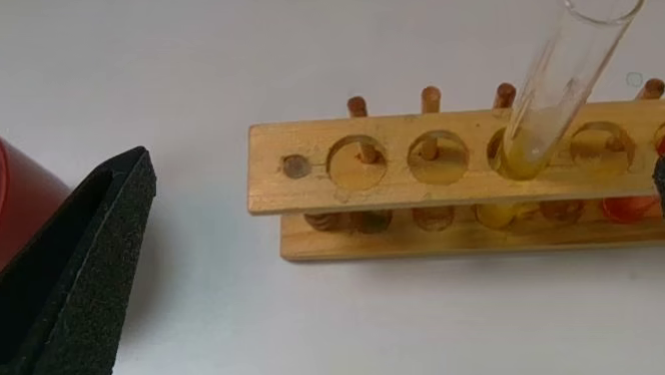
How much distance separates the camera from the spot at pixel (x=498, y=276)?
0.313 meters
Depth-wise, the spot at pixel (x=466, y=154) or the spot at pixel (x=629, y=344): which comes first?
the spot at pixel (x=466, y=154)
Estimate how far from the lens the spot at pixel (x=608, y=28) is.
0.139 meters
Give the 3D distance separating the spot at pixel (x=462, y=356) and the spot at pixel (x=498, y=276).
0.043 meters
how far apart the spot at pixel (x=438, y=39) and the spot at pixel (x=629, y=344)
0.188 meters
Which object lies further away from the lens, the spot at pixel (x=432, y=117) or the spot at pixel (x=462, y=356)?
the spot at pixel (x=462, y=356)
how far away is the spot at pixel (x=438, y=39) from the camera in this shot
0.363 meters
